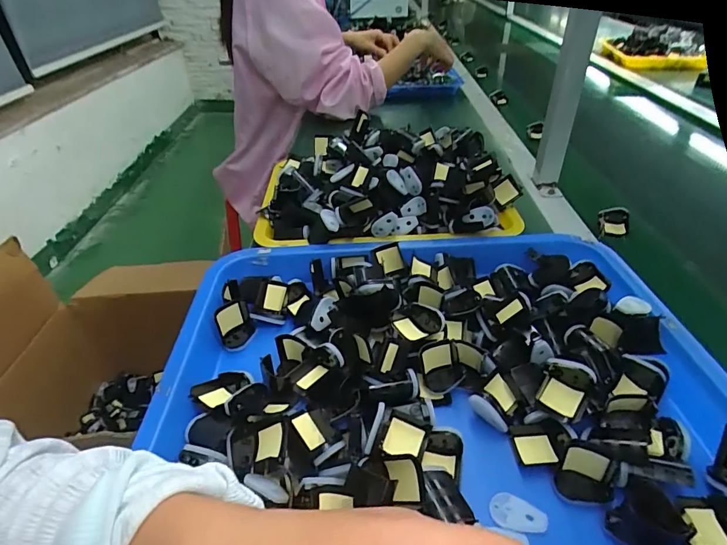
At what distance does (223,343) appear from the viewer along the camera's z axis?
41.0 centimetres

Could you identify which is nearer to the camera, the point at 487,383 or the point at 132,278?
the point at 487,383

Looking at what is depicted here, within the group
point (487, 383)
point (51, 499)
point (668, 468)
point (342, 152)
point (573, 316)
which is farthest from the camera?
point (342, 152)

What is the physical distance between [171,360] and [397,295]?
0.679 ft

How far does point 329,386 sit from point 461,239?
0.241 metres

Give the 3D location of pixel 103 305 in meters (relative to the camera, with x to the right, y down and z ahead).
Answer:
(-0.631, 0.079, 1.043)

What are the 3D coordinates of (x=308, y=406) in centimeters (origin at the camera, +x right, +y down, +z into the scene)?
(-4.3, 10.4, 33.2)

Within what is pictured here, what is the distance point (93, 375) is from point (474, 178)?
113.2 centimetres

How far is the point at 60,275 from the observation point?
1.731 metres

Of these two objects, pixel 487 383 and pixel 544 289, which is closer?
pixel 487 383

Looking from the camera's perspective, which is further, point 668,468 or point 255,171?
point 255,171

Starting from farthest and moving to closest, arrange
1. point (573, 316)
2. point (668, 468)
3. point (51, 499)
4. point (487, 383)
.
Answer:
point (573, 316) → point (487, 383) → point (668, 468) → point (51, 499)

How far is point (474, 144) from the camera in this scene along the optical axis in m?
0.588

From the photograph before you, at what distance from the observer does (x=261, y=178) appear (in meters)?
1.100

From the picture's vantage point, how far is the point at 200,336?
38.5 centimetres

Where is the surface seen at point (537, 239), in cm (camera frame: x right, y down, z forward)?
(19.3, -3.6, 47.7)

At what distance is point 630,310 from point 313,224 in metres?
0.338

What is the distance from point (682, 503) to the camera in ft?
0.920

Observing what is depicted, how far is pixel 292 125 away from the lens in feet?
3.257

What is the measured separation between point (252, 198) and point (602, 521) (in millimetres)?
1055

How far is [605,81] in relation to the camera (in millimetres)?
1260

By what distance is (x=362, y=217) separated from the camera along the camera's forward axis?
0.501m

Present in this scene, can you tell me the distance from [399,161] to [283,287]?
0.221 meters
